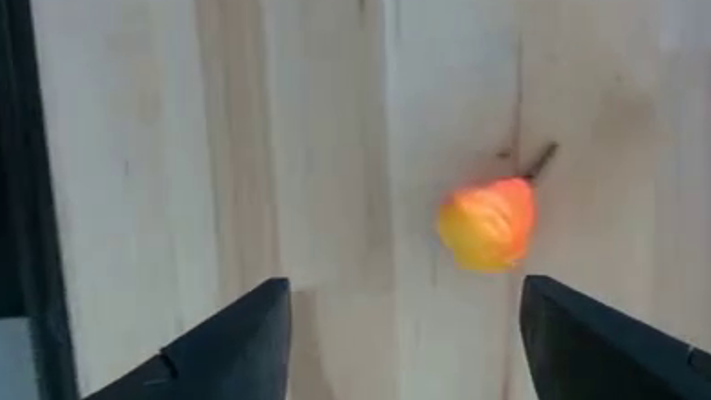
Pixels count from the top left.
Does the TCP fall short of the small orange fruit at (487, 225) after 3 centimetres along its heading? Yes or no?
yes

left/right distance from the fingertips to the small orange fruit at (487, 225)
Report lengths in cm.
right 2.9 centimetres

